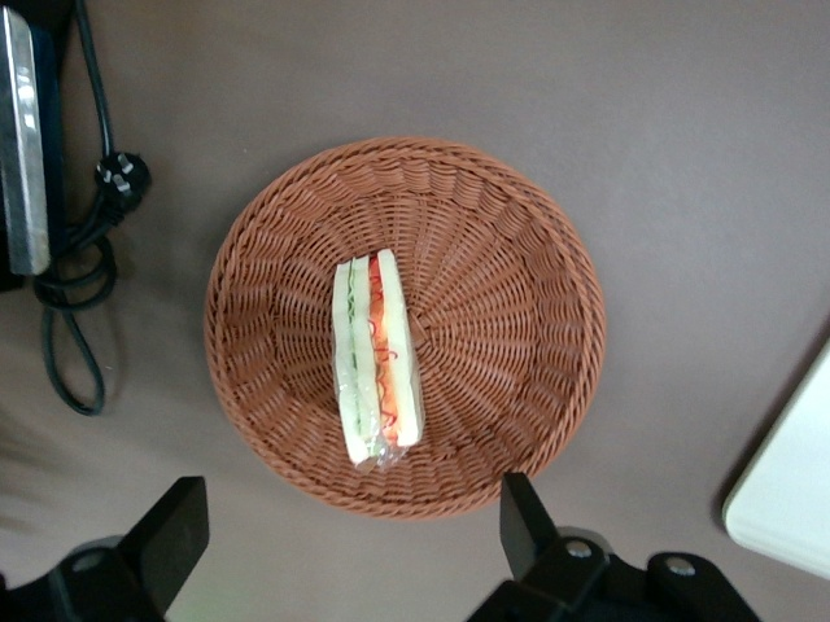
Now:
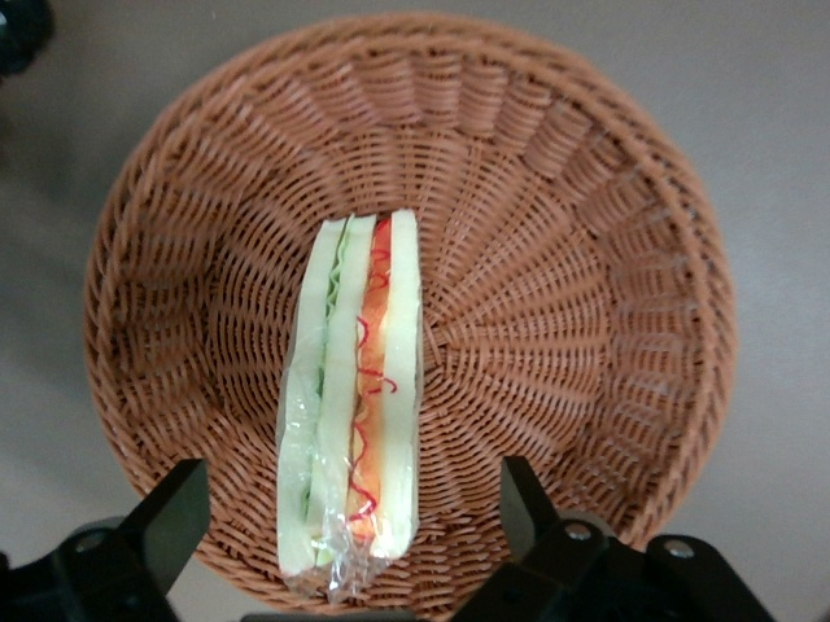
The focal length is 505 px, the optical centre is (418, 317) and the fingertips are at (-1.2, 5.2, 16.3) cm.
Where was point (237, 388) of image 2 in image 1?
[302, 380]
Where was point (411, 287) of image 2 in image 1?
[396, 296]
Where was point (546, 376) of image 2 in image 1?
[498, 334]
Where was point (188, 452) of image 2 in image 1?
[281, 425]
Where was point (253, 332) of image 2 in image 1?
[306, 342]
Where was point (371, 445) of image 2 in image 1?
[388, 388]
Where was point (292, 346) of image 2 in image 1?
[334, 344]
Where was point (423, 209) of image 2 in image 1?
[397, 245]
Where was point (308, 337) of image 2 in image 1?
[341, 337]
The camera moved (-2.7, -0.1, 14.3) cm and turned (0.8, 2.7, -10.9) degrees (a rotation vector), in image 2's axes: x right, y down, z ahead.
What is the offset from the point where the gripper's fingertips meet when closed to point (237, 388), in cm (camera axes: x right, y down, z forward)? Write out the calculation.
In image 1: (302, 380)
Lens distortion: small
Without the rotation = (302, 380) rotated by (-0.8, -2.7, 10.9) degrees = (266, 362)
Parallax in x = 266 - 237 = 29 px
Pixels from centre = 266 - 418 = -152 px
Depth = (focal length * move right - pixels from centre * move ahead) / parallax = (505 * (-2.7) - (-152) * 14.3) / 29 = (-1363.5 - (-2173.6)) / 29 = 810.1 / 29 = 27.9 cm
Right of the camera = (x - centre x) * depth / focal length = (237 - 418) * 27.9 / 505 = -10.0 cm
Down from the camera = (y - centre y) * depth / focal length = (388 - 317) * 27.9 / 505 = 3.9 cm
From the fingertips = (right, down, depth) - fingertips = (-10.0, 3.9, 27.9) - (-1.2, 5.2, 16.3) = (-8.8, -1.3, 11.6) cm
Between the fingers? no
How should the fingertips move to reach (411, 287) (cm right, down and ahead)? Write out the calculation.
In image 1: (396, 296)
Lens distortion: small
Without the rotation = (396, 296) rotated by (-0.8, -2.7, 10.9) degrees = (376, 297)
Parallax in x = 376 - 411 = -35 px
Pixels from centre = 376 - 418 = -42 px
Depth = (focal length * move right - pixels from centre * move ahead) / parallax = (505 * (-2.7) - (-42) * 14.3) / (-35) = (-1363.5 - (-600.6)) / (-35) = -762.9 / (-35) = 21.8 cm
Right of the camera = (x - centre x) * depth / focal length = (411 - 418) * 21.8 / 505 = -0.3 cm
Down from the camera = (y - centre y) * depth / focal length = (287 - 317) * 21.8 / 505 = -1.3 cm
From the fingertips = (right, down, depth) - fingertips = (-0.3, -1.3, 21.8) - (-1.2, 5.2, 16.3) = (0.9, -6.5, 5.5) cm
Between the fingers? no
